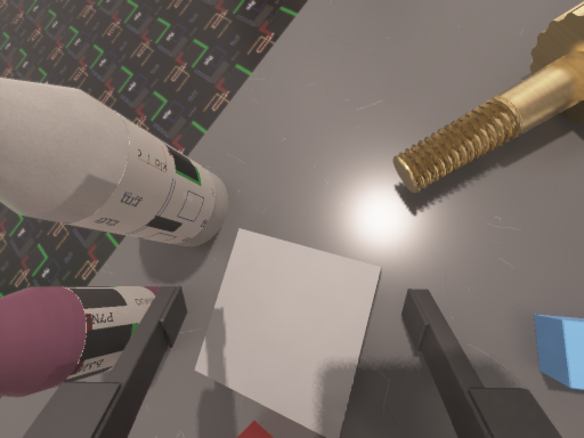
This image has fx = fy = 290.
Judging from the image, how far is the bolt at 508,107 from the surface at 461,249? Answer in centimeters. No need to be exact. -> The distance separating the bolt at 508,107 and the surface at 461,249 is roughly 6 cm.
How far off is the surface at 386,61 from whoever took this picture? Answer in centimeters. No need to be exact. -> From the look of it, the surface at 386,61 is 17 cm from the camera.
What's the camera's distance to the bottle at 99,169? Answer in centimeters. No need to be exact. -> Along the camera's viewing axis, the bottle at 99,169 is 10 cm out.
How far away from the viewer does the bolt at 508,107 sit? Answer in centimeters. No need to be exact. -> The camera sees the bolt at 508,107 at a depth of 11 cm.
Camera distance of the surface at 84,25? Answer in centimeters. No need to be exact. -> The surface at 84,25 is at a depth of 178 cm.
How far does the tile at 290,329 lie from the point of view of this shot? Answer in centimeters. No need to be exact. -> Measured from the camera, the tile at 290,329 is 15 cm away.
